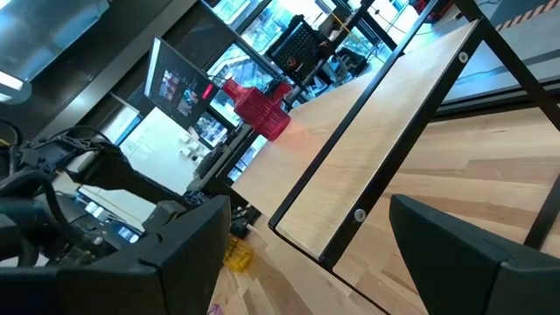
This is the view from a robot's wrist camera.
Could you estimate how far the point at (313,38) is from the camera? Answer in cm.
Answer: About 258.4 cm
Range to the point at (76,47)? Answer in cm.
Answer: About 280.5 cm
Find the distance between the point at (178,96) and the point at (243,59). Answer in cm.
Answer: About 225.7 cm
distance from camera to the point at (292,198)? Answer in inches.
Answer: About 6.2 in
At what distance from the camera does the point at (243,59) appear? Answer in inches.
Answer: About 137.4 in
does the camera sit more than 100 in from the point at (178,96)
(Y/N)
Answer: N
